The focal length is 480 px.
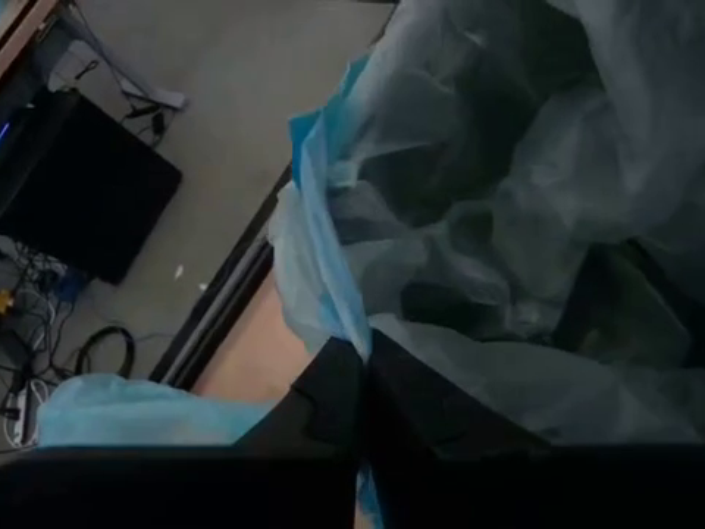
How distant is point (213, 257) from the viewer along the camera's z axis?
1907 mm

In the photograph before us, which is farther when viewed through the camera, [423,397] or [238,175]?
[238,175]

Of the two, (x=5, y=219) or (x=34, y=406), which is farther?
(x=34, y=406)

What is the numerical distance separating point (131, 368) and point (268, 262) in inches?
62.27

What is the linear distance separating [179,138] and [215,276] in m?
0.913

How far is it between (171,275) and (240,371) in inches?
63.15

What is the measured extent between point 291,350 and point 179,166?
6.604ft

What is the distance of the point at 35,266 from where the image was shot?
2.293 metres

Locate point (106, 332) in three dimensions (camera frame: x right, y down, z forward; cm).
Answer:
(-107.3, 29.8, 198.7)

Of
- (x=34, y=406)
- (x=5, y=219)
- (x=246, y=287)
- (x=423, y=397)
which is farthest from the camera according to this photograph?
(x=34, y=406)

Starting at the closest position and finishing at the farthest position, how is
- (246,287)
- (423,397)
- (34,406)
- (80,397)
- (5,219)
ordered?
1. (423,397)
2. (80,397)
3. (246,287)
4. (5,219)
5. (34,406)

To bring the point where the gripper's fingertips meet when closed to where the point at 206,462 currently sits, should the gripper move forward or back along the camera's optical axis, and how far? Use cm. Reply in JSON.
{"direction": "back", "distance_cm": 7.6}

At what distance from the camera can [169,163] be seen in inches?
82.84

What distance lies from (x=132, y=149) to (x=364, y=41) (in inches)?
42.93

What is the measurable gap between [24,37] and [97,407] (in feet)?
6.831

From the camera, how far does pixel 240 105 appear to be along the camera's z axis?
2.263m

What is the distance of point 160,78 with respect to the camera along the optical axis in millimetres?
2705

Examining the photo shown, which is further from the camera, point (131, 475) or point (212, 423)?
point (212, 423)

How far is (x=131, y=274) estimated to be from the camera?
2087 millimetres

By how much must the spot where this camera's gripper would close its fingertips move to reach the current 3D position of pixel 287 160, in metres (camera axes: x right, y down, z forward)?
(-0.276, -0.448, 1.847)

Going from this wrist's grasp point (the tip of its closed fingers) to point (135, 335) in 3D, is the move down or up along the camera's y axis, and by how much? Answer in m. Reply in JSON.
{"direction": "down", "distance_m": 0.277}

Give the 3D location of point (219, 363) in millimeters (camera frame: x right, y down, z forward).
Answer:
(-151, 112, 526)

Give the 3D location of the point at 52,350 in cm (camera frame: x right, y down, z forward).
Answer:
(-139.8, 40.0, 209.7)

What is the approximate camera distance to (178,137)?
93.46 inches

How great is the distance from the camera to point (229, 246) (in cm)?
189.8

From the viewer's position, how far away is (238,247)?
1.867 metres

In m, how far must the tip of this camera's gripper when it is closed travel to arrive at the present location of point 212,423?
0.301
